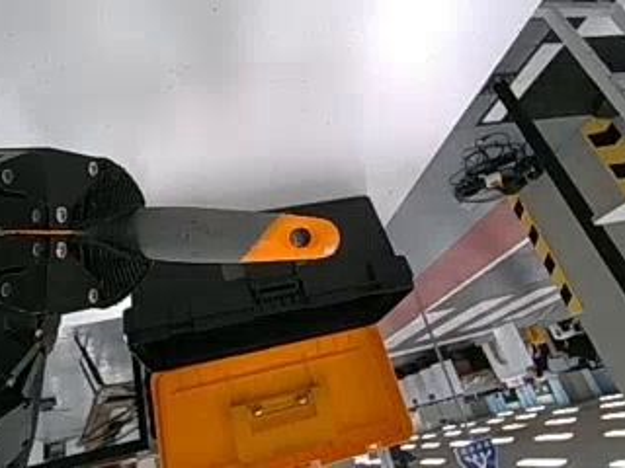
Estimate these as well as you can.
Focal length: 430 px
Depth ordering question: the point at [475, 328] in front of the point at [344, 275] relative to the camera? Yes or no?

no

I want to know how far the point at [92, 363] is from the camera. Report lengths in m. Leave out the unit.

3.32

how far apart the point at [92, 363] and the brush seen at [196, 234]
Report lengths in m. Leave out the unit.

3.75

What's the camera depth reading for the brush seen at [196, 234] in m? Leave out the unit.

0.18

